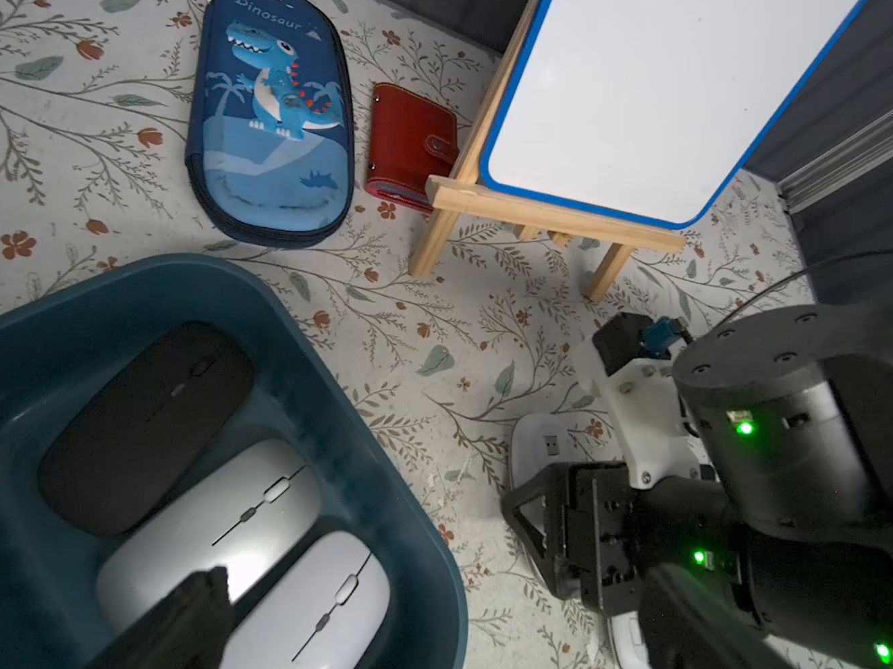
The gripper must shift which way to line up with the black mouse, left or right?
left

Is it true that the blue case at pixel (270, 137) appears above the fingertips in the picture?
yes

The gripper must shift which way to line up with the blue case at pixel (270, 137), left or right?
left

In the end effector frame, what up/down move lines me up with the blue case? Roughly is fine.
up: 0.06 meters

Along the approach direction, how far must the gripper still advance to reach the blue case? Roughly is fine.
approx. 0.27 meters

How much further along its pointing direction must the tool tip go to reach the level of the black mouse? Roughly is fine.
approx. 0.12 meters

